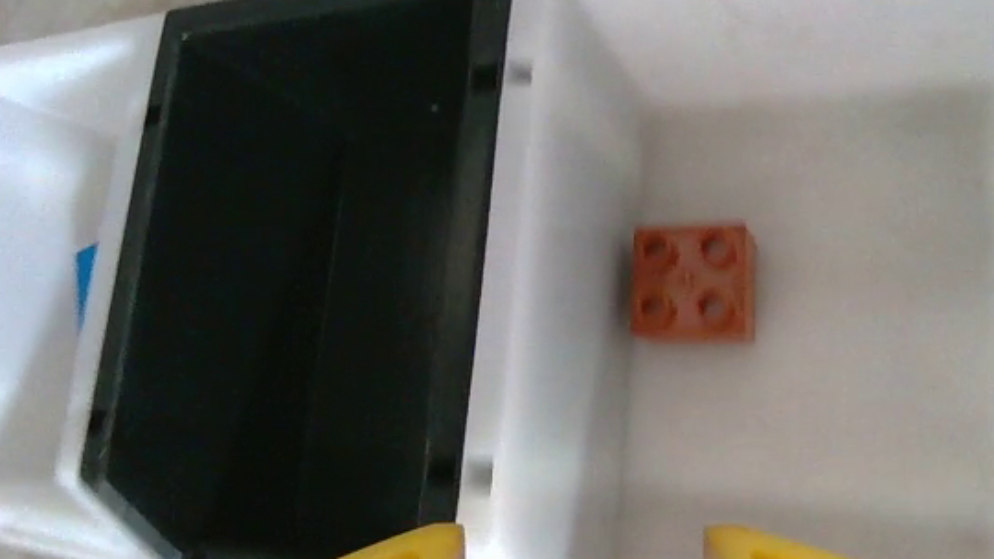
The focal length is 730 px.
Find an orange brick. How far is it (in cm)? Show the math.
Pixel: (693, 271)
Edges: (632, 282), (754, 282)
Size in the image = 754 − 632 = 122 px
Actual size ≈ 3.2 cm
Distance from the camera = focal length × actual size / size in the image = 730 × 3.2 / 122 = 19.1 cm
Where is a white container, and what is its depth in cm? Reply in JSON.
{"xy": [884, 68], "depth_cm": 19.1}
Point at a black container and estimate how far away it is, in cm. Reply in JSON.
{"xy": [283, 387], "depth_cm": 25.1}
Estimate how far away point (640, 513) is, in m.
0.210
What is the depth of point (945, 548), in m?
0.180
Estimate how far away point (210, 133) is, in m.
0.222
